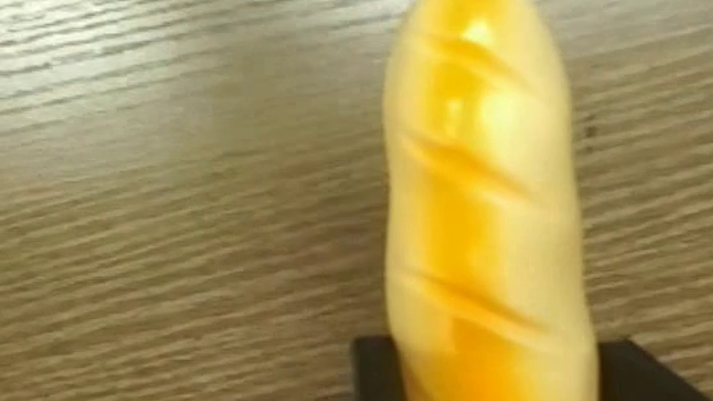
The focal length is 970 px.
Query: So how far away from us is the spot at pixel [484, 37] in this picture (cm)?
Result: It's about 16.4 centimeters away.
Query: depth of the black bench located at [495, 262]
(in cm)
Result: No black bench in view, so I can't say.
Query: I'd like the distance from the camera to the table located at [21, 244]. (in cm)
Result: The camera is 24.4 centimeters from the table located at [21, 244].
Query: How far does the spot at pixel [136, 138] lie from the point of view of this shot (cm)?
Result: 24.5 centimeters, roughly.
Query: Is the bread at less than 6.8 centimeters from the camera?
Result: Nope
